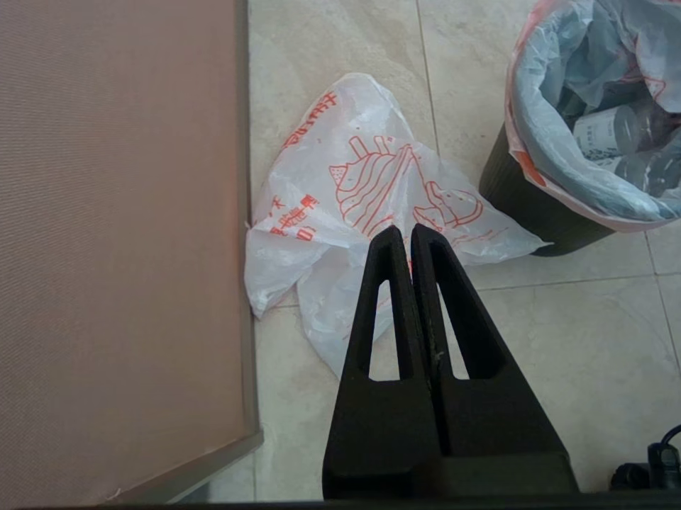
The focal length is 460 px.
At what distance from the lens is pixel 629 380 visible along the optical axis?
0.64 m

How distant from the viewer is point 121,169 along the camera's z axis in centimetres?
37.8

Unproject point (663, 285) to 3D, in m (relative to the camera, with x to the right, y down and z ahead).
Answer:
(0.484, 0.045, 0.673)

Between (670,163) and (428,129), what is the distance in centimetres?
38.0

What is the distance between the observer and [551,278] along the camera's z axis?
2.244 feet

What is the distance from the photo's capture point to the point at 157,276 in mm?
417

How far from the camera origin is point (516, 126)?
1.468ft

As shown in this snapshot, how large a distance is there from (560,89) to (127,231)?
48.4 cm

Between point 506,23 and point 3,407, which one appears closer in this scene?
point 3,407

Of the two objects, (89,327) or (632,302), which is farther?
(632,302)

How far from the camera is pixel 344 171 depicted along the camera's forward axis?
0.68m

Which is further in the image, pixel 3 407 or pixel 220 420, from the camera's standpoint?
pixel 220 420

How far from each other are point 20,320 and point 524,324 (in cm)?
60.0

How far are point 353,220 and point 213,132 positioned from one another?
0.21m

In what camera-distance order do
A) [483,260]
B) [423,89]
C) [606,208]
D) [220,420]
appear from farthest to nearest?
[423,89]
[483,260]
[220,420]
[606,208]

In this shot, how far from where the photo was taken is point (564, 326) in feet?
2.18

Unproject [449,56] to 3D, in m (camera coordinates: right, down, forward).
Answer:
(0.192, -0.353, 0.822)

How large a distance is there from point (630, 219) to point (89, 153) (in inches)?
17.87

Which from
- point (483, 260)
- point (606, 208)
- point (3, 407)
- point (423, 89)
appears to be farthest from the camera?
point (423, 89)

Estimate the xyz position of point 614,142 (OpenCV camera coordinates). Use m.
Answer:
(0.327, -0.135, 0.541)

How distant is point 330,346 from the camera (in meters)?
0.64

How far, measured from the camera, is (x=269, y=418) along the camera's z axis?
2.116ft

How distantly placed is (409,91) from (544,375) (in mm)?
508
